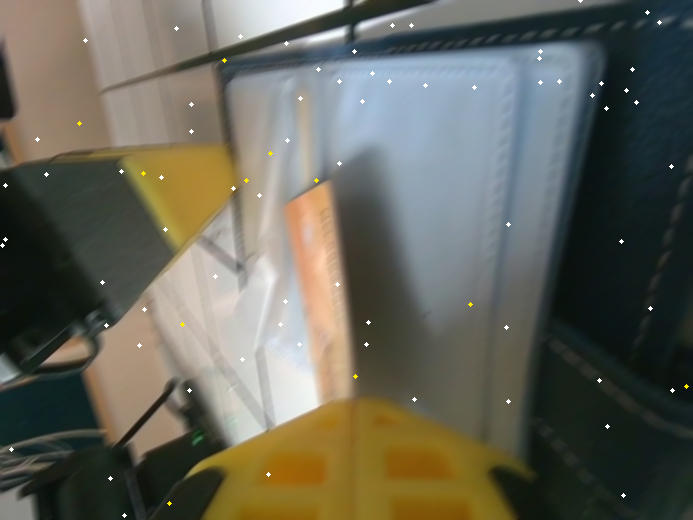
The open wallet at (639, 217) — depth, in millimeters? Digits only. 60
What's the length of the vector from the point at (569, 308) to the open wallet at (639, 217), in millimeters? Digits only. 19
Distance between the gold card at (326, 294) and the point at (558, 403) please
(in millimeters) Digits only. 52
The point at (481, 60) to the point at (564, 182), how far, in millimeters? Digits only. 24
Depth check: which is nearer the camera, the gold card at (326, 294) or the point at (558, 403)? point at (558, 403)
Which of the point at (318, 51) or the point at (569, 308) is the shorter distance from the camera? point at (569, 308)
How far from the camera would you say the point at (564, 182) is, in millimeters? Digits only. 64
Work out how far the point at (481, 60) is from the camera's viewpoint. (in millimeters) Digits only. 69
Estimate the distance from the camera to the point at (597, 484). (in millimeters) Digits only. 73
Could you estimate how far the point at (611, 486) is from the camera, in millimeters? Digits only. 70
